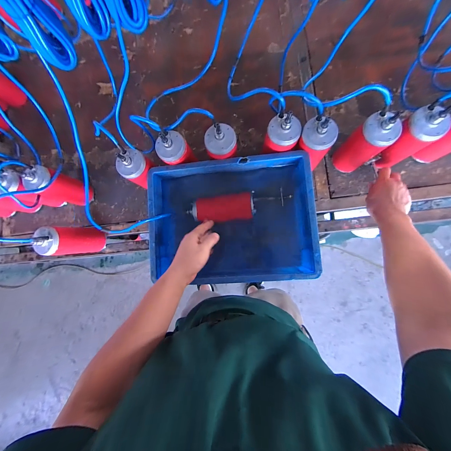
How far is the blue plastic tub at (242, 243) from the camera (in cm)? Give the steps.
Edges: (147, 215), (316, 215)
Physical size ≈ 46.4 cm
Apparent size = 316 − 147 = 169 px
Focal length ≈ 210 px
Depth = focal length × physical size ÷ apparent size = 210 × 46.4 ÷ 169 = 57.7 cm
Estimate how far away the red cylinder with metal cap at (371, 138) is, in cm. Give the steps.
Edges: (332, 163), (400, 113)
Physical size ≈ 21.2 cm
Apparent size = √((400 − 332)² + (163 − 113)²) = 84 px
Depth = focal length × physical size ÷ apparent size = 210 × 21.2 ÷ 84 = 53.0 cm
